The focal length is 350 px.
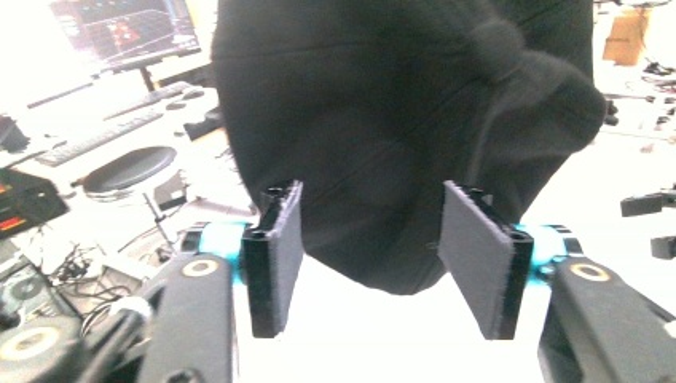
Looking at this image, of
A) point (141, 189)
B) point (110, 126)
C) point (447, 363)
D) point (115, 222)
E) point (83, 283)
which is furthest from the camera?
point (115, 222)

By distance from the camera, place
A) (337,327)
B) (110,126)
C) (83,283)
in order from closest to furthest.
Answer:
(337,327) < (110,126) < (83,283)

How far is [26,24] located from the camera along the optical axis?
113.8 cm

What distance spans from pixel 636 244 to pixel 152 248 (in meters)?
1.77

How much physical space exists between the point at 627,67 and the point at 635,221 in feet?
9.31

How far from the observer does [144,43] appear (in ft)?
4.78

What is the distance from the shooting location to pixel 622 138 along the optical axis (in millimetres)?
1734

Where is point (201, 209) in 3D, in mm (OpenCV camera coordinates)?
(-720, 103, 1841)

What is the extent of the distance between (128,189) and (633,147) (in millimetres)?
2174

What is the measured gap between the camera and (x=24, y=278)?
117.7 centimetres

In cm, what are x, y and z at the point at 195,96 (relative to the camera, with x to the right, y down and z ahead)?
(-61.0, -40.6, 148.6)

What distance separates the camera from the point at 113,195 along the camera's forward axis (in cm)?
109.1

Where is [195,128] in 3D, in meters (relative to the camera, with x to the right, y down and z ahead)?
(-0.976, -0.429, 2.382)

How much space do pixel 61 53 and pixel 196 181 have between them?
37.00 inches

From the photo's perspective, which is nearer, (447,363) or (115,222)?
(447,363)

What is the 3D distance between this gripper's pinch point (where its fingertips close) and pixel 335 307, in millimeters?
375

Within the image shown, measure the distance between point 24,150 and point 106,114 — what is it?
346 millimetres

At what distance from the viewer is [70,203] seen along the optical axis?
1.37m

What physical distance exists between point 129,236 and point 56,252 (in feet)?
1.18

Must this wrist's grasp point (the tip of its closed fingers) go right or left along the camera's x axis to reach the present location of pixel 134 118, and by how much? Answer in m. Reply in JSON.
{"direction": "left", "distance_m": 0.799}

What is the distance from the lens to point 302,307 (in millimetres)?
470

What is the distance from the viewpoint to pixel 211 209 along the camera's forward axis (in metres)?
1.83

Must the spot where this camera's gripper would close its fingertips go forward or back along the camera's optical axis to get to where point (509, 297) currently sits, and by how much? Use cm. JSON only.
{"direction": "back", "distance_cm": 3.9}

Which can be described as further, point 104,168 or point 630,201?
point 104,168

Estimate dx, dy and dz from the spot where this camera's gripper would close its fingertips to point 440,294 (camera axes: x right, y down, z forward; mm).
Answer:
(125, 129, 336)

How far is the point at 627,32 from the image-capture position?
2.56 m

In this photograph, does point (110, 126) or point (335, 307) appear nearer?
point (335, 307)
